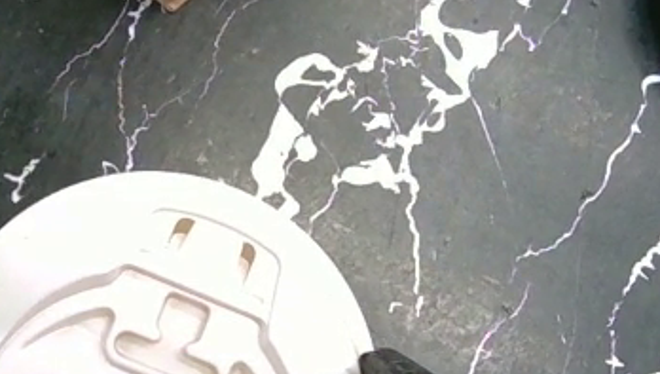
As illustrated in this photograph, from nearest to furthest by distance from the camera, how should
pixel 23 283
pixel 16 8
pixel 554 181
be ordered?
pixel 23 283, pixel 16 8, pixel 554 181

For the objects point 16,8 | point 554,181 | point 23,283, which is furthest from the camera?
point 554,181

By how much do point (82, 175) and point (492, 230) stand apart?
13.4 centimetres

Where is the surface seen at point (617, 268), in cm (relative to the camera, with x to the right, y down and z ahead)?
(9.1, 2.7, 28.5)

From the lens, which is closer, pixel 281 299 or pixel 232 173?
pixel 281 299

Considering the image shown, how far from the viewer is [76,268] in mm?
139

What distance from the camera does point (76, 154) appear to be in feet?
0.853

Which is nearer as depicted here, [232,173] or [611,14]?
[232,173]

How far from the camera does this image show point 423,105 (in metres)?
0.283

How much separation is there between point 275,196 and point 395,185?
39 millimetres

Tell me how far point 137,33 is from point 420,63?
0.093m

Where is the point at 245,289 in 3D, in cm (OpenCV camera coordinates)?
(-1.5, 1.8, 14.4)

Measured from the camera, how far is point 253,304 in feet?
0.471

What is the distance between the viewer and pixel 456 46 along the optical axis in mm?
288

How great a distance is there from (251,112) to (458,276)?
0.279ft

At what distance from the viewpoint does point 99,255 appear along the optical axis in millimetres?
140

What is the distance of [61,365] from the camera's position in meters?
0.137

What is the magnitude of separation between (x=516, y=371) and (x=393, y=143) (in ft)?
0.273

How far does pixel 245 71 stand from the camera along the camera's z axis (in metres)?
0.274

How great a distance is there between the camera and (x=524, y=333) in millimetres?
277

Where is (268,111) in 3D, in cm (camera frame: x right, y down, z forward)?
(-2.1, -2.4, 27.3)

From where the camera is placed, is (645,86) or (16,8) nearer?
(16,8)
